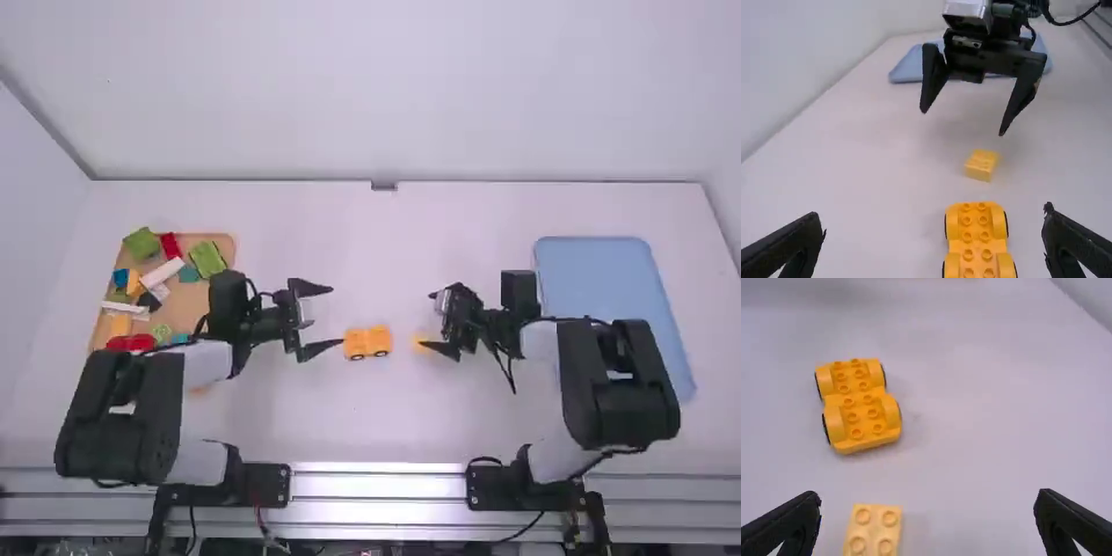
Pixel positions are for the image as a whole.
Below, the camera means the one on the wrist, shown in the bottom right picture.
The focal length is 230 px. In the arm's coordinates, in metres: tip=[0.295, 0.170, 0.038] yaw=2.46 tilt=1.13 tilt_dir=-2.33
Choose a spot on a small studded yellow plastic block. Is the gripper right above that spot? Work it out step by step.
Small studded yellow plastic block: at (873, 533)
Going straight down, the gripper lands at: (909, 541)
Offset right in the image ~ -0.024 m
Offset up in the image ~ -0.002 m
Image right, in the arm's axes = (cos(yaw), sin(yaw)) = (cos(2.46), sin(2.46)) = (-0.777, 0.630)
Image up, in the arm's axes = (-sin(yaw), cos(yaw)) = (-0.630, -0.777)
Move = offset right * image right + offset up * image up = -0.024 * (-0.777, 0.630) + (-0.002) * (-0.630, -0.777) = (0.020, -0.014) m
Goal = tip + move = (0.295, 0.170) + (0.020, -0.014) = (0.315, 0.156) m
Length of the move = sqrt(0.020**2 + (-0.014)**2) = 0.024 m
Lined up (within 0.02 m)? 0.024 >= 0.02, so no
